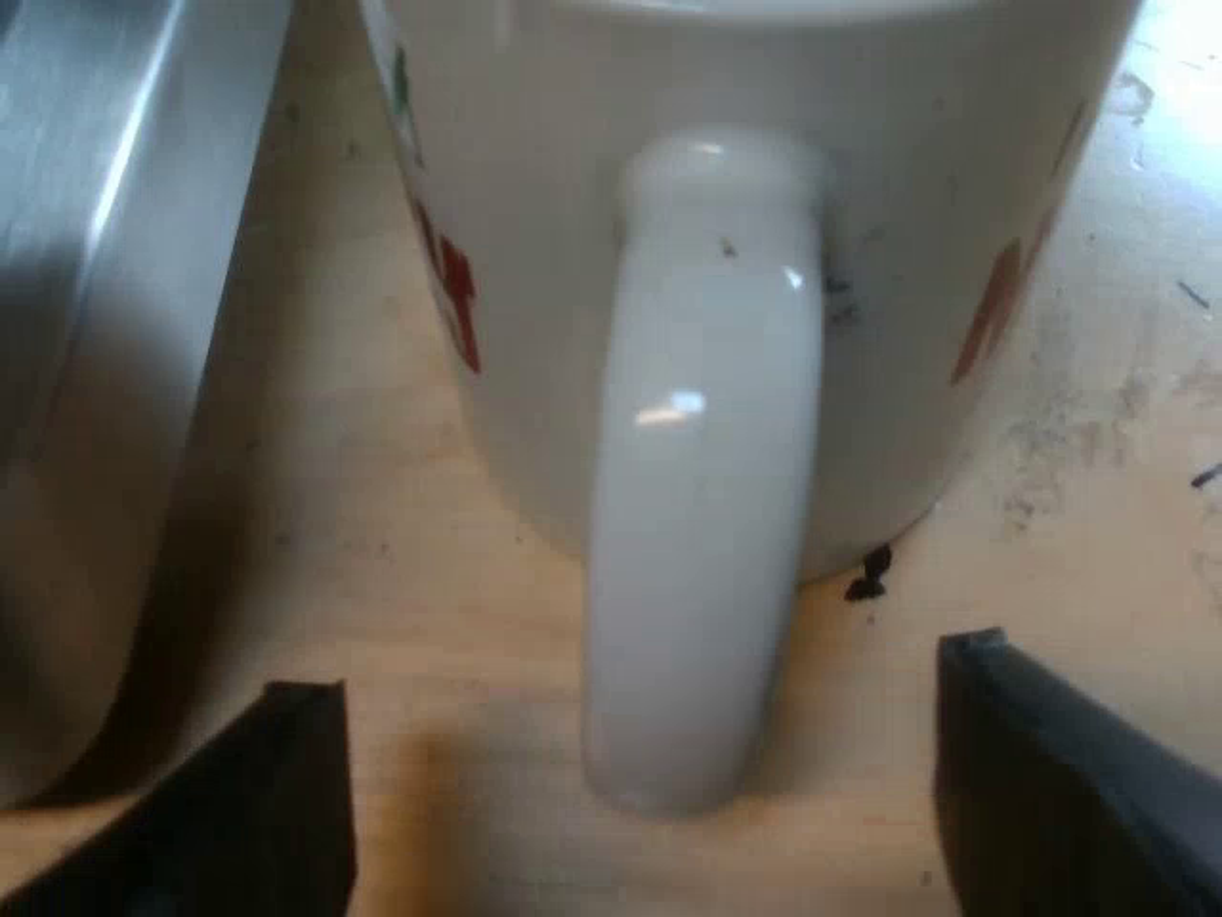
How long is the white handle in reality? About 0.060 m
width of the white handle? About 0.016 m
